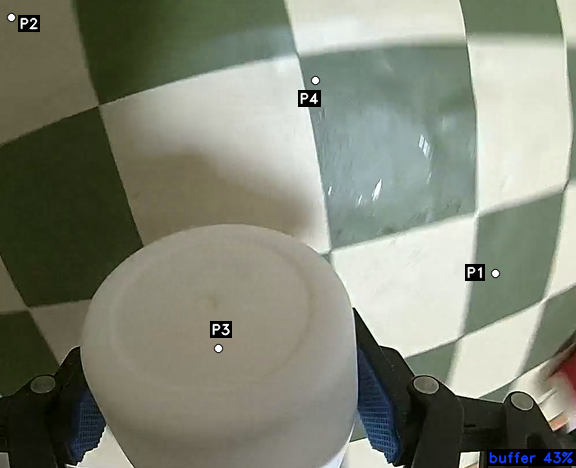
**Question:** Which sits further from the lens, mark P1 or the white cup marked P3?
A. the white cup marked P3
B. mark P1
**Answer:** B.

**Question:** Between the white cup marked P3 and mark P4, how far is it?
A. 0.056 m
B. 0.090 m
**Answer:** B.

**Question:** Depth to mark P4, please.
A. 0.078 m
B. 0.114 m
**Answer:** B.

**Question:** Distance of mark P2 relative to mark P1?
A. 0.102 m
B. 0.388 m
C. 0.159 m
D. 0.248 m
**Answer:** D.

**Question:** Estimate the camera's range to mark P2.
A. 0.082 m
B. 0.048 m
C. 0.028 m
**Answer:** A.

